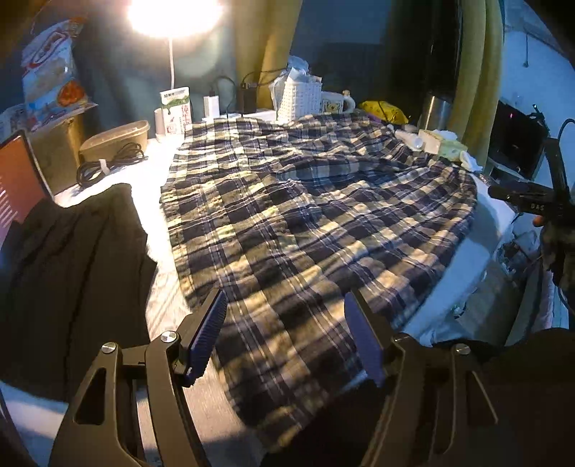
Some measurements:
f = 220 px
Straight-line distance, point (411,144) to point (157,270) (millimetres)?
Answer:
around 589 mm
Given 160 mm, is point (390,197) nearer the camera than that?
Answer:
no
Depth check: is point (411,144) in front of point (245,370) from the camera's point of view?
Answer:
no
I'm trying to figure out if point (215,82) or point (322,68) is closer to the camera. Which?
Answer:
point (215,82)
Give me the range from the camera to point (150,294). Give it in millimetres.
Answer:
around 156 mm
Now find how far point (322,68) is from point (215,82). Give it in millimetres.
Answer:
around 406 mm
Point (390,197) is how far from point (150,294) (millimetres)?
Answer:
around 295 mm
